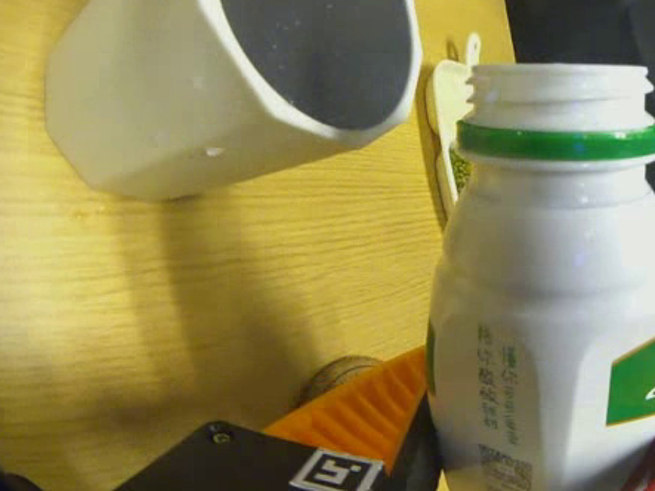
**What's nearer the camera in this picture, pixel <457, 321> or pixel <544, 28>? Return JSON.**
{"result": "pixel <457, 321>"}

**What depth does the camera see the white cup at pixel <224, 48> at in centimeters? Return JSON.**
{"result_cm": 8.7}

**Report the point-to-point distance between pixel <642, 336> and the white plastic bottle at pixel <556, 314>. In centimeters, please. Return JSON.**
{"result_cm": 1.8}

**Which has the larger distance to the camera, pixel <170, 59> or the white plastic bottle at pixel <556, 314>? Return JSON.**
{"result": "pixel <170, 59>"}

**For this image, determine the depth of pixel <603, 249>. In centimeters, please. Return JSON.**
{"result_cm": 7.0}

